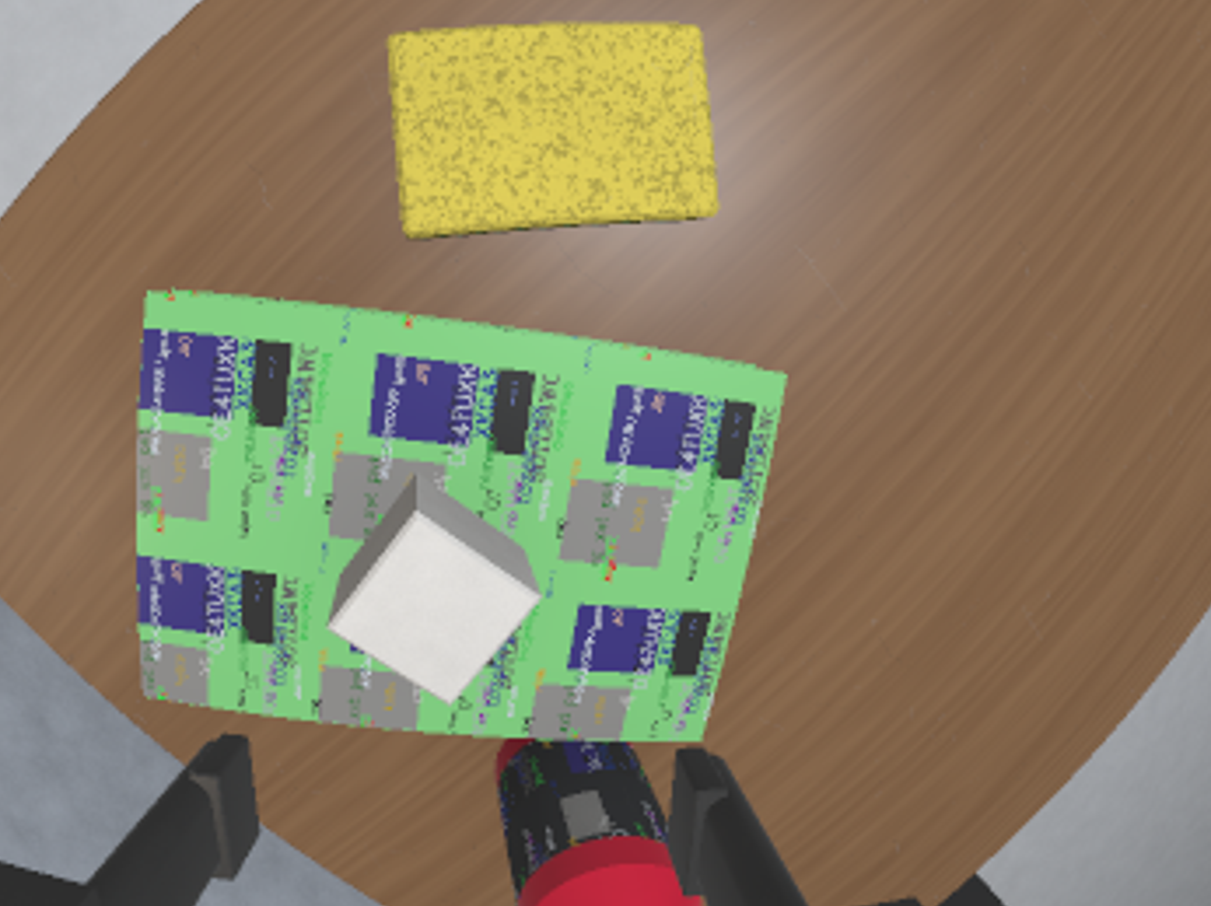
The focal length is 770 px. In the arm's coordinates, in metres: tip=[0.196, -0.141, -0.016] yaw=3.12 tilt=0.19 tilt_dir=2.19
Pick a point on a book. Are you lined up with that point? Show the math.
Book: at (505, 439)
Going straight down, the gripper lands at: (447, 656)
Offset right in the image ≈ 0.021 m
Offset up in the image ≈ 0.054 m
Image right, in the arm's axes = (cos(yaw), sin(yaw)) = (cos(3.12), sin(3.12)) = (-1.000, 0.022)
Image up, in the arm's axes = (-sin(yaw), cos(yaw)) = (-0.022, -1.000)
Move = offset right × image right + offset up × image up = 0.021 × (-1.000, 0.022) + 0.054 × (-0.022, -1.000) = (-0.022, -0.054) m
Target = tip + move = (0.196, -0.141) + (-0.022, -0.054) = (0.174, -0.195) m
Length of the move = √((-0.022)² + (-0.054)²) = 0.058 m
Lined up (within 0.02 m)? 0.058 ≥ 0.02, so no
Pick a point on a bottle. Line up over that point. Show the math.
Bottle: at (596, 883)
Going straight down, the gripper lands at: (447, 656)
Offset right in the image ≈ 0.041 m
Offset up in the image ≈ -0.068 m
Image right, in the arm's axes = (cos(yaw), sin(yaw)) = (cos(3.12), sin(3.12)) = (-1.000, 0.022)
Image up, in the arm's axes = (-sin(yaw), cos(yaw)) = (-0.022, -1.000)
Move = offset right × image right + offset up × image up = 0.041 × (-1.000, 0.022) + (-0.068) × (-0.022, -1.000) = (-0.040, 0.069) m
Target = tip + move = (0.196, -0.141) + (-0.040, 0.069) = (0.156, -0.072) m
Length of the move = √((-0.040)² + 0.069²) = 0.080 m
Lined up to begin with (within 0.02 m)? 0.080 ≥ 0.02, so no
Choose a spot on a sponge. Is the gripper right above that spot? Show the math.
Sponge: at (551, 127)
Going straight down, the gripper lands at: (447, 656)
Offset right in the image ≈ 0.034 m
Offset up in the image ≈ 0.156 m
Image right, in the arm's axes = (cos(yaw), sin(yaw)) = (cos(3.12), sin(3.12)) = (-1.000, 0.022)
Image up, in the arm's axes = (-sin(yaw), cos(yaw)) = (-0.022, -1.000)
Move = offset right × image right + offset up × image up = 0.034 × (-1.000, 0.022) + 0.156 × (-0.022, -1.000) = (-0.037, -0.155) m
Target = tip + move = (0.196, -0.141) + (-0.037, -0.155) = (0.159, -0.296) m
Length of the move = √((-0.037)² + (-0.155)²) = 0.159 m
Lined up (within 0.02 m)? 0.159 ≥ 0.02, so no
